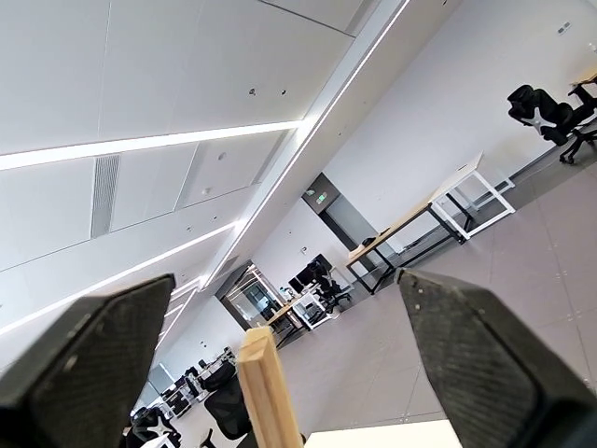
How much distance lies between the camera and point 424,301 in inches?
3.31

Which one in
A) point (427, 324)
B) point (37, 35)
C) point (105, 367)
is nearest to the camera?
point (105, 367)

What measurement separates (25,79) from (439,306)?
191.8cm

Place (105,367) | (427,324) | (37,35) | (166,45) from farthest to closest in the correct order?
1. (166,45)
2. (37,35)
3. (427,324)
4. (105,367)

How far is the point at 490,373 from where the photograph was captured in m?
0.060

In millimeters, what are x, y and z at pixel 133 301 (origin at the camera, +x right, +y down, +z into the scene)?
(-38, 12, 68)

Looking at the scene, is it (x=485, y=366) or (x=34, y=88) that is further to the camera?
(x=34, y=88)

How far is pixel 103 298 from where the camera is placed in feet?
0.201

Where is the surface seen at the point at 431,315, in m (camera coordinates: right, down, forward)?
(0.040, 0.019, 0.081)

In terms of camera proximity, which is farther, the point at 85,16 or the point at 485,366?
the point at 85,16

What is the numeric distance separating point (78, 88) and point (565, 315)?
2659 millimetres

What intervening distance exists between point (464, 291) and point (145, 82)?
2.112 meters

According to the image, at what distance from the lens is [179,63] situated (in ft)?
5.708

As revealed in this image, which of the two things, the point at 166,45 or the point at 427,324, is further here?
the point at 166,45

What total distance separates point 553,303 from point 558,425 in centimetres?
189.7

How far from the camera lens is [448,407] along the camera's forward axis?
76 millimetres

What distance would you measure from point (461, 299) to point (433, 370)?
0.083 feet

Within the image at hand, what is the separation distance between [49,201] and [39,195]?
8.0 cm

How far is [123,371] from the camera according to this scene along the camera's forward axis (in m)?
0.063

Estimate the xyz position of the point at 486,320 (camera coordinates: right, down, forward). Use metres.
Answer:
(0.043, 0.016, 0.063)

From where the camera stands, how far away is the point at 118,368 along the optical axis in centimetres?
6.2

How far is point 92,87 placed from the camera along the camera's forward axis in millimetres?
1509

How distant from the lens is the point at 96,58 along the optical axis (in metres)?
1.417
